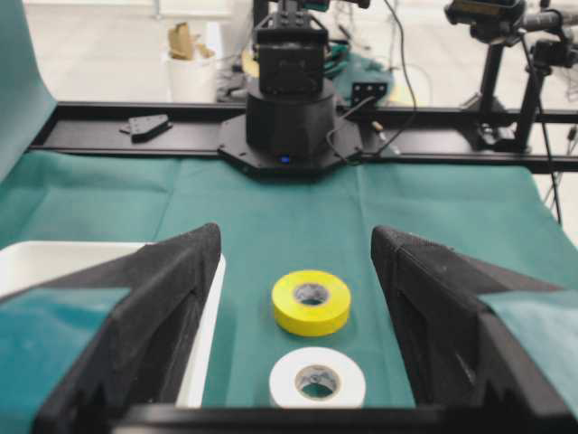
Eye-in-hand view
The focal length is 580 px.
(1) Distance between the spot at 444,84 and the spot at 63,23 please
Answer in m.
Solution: approximately 2.98 meters
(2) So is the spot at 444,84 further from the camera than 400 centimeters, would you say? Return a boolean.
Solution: false
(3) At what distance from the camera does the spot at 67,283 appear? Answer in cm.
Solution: approximately 11 centimeters
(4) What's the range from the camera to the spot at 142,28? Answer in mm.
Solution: approximately 4272 millimeters
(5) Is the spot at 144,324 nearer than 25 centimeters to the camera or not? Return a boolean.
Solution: true
